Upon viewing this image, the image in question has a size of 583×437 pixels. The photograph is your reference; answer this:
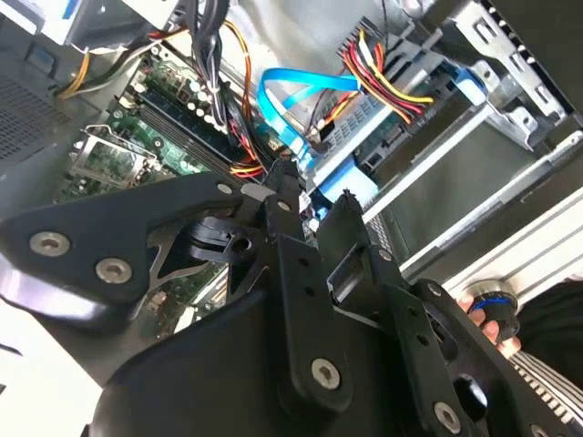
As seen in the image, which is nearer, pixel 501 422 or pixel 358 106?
pixel 501 422

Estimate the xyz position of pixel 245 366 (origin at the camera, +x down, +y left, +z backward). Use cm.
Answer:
(2.7, 0.8, -6.5)

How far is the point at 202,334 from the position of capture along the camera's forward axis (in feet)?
0.218

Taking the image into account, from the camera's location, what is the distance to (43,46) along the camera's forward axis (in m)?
0.316

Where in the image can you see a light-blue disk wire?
(293, 98)

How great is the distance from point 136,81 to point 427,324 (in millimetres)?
316

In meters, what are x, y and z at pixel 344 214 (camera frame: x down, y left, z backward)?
(-0.001, -0.021, -0.141)

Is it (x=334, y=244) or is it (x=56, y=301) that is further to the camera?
(x=334, y=244)

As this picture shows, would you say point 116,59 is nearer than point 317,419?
No

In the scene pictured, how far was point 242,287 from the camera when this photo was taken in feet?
0.333

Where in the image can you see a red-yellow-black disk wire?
(383, 81)

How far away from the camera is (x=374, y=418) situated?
0.067m

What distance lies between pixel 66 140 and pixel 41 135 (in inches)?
1.15

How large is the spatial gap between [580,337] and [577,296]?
86 mm

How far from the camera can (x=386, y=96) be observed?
191 millimetres

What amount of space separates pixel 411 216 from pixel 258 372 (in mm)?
261

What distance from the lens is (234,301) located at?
79 millimetres

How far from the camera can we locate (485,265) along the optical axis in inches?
17.68

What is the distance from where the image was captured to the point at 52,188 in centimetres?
35.9
